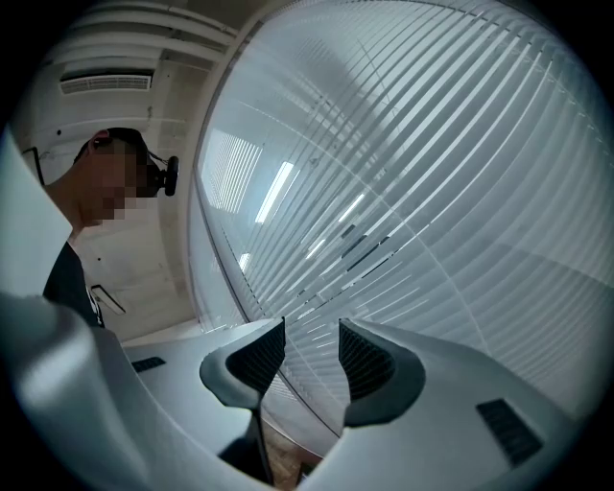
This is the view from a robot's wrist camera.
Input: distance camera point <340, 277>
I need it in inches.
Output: Around 8.7 in
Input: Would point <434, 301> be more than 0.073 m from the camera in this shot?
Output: Yes
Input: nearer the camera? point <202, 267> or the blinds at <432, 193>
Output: The blinds at <432, 193>
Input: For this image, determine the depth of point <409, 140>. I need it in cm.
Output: Around 13.0 cm
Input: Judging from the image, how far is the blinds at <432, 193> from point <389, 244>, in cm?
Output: Around 7.9 cm
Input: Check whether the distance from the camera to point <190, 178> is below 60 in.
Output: Yes
